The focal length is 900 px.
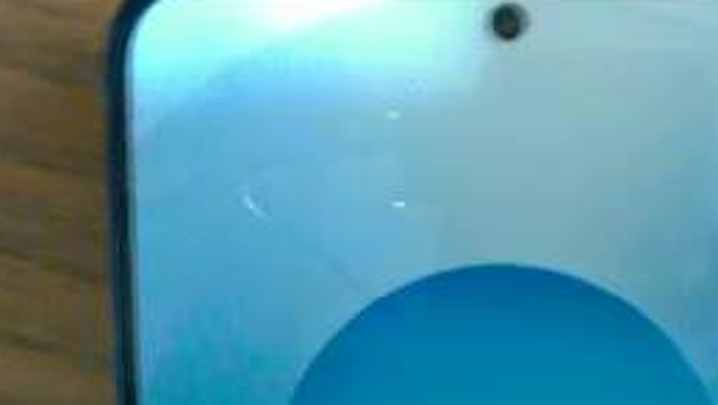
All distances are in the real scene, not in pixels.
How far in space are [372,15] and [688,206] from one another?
34mm

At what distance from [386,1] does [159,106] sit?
0.077 ft

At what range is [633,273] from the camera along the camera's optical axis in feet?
0.27

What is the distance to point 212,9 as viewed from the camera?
0.288 ft

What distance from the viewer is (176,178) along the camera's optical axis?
0.09 metres

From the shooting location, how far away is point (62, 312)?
101 mm

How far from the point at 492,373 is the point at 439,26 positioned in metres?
0.03

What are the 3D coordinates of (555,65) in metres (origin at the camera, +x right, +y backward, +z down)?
(0.018, -0.082, -0.013)

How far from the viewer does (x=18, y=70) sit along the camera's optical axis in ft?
0.33

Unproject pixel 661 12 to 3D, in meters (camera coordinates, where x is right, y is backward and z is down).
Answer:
(0.027, -0.080, -0.017)

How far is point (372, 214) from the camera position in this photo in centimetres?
8.5

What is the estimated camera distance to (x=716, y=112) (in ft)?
0.26

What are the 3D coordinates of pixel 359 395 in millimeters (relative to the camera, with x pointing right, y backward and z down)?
(0, -86, 18)

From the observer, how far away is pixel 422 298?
85 mm

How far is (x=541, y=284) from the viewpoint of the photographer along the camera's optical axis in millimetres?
83

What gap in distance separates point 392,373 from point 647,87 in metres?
0.04

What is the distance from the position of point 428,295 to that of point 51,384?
0.04 meters
